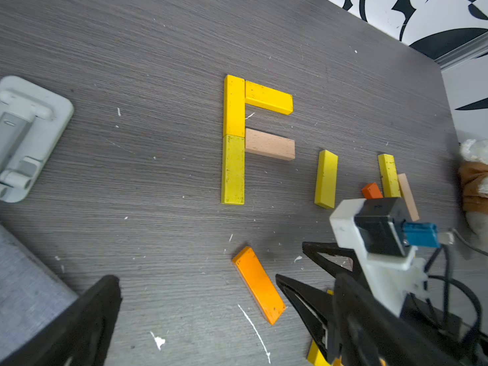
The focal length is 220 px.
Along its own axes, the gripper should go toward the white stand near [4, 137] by 199 mm left and 16 mm up.
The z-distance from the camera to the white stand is 203 mm.
